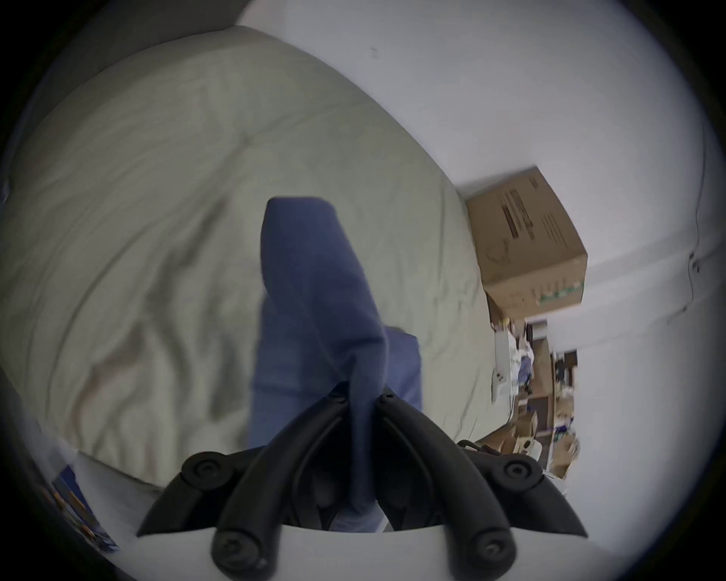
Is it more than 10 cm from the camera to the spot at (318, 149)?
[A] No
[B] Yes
B
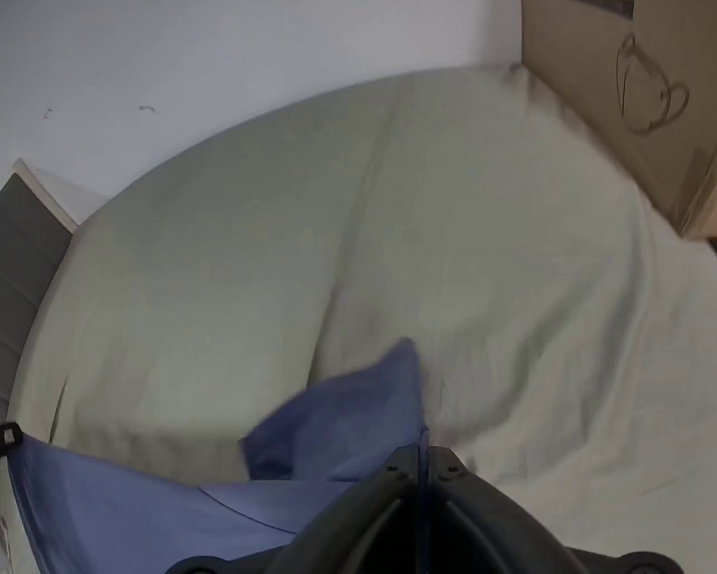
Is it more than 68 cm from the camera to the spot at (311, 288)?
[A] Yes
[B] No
B
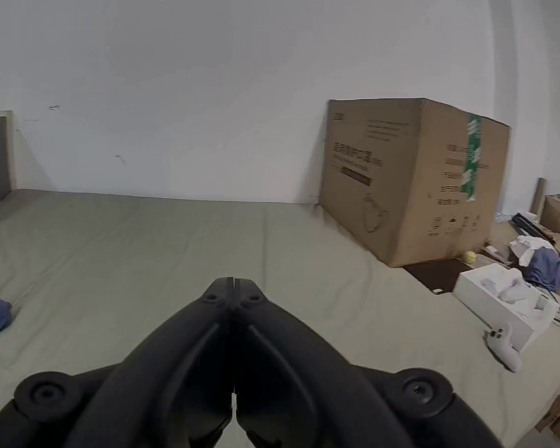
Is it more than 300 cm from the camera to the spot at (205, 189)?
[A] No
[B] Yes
A
